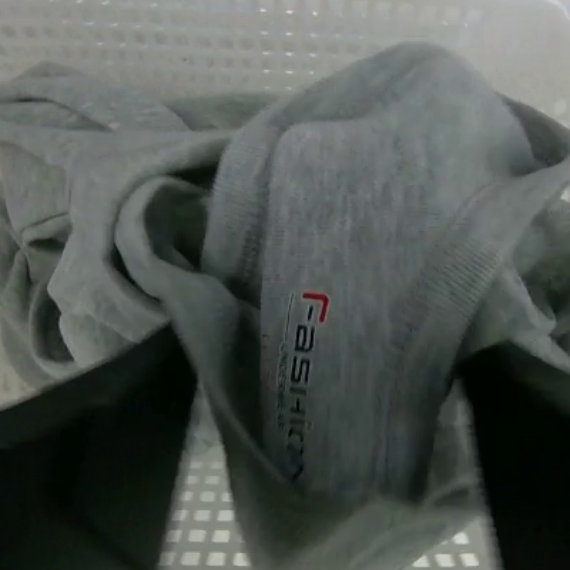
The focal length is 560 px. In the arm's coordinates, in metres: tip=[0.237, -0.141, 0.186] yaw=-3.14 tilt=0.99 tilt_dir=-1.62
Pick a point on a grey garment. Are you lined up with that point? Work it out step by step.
Grey garment: pixel (391, 221)
Going straight down, the gripper lands at: (324, 326)
Gap right in the image ≈ 0.012 m
Gap up in the image ≈ 0.021 m
Image right, in the arm's axes = (cos(yaw), sin(yaw)) = (cos(-3.14), sin(-3.14)) = (-1.000, -0.002)
Image up, in the arm's axes = (-sin(yaw), cos(yaw)) = (0.002, -1.000)
Move = gap right · image right + gap up · image up = 0.012 · (-1.000, -0.002) + 0.021 · (0.002, -1.000) = (-0.012, -0.021) m
Goal = tip + move = (0.237, -0.141) + (-0.012, -0.021) = (0.225, -0.162) m
Distance to move = √((-0.012)² + (-0.021)²) = 0.024 m
Lined up (within 0.02 m)? 0.024 ≥ 0.02, so no
